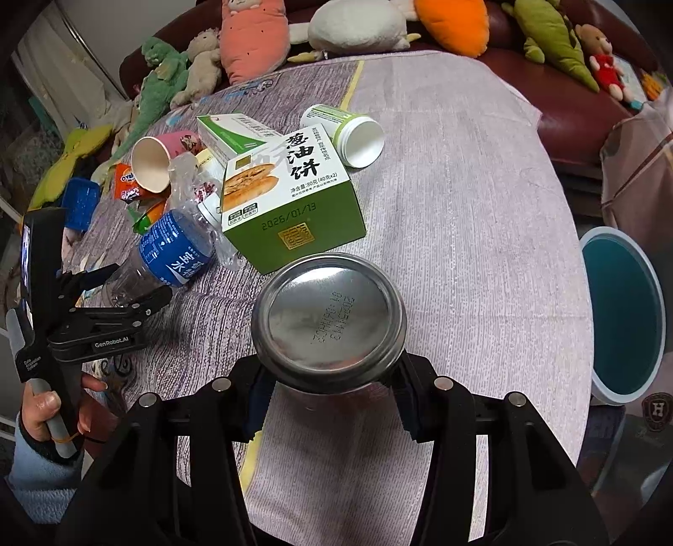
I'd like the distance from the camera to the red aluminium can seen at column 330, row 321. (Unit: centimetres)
It's about 8.8cm away.

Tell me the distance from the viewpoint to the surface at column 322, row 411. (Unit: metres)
Roughly 0.157m from the viewpoint.

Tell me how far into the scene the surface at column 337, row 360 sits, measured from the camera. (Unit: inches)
Looks like 3.1in.

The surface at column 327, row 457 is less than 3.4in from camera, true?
No

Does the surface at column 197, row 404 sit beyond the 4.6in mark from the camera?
No

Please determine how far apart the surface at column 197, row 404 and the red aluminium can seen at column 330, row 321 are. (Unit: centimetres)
Straight line: 5.2cm.

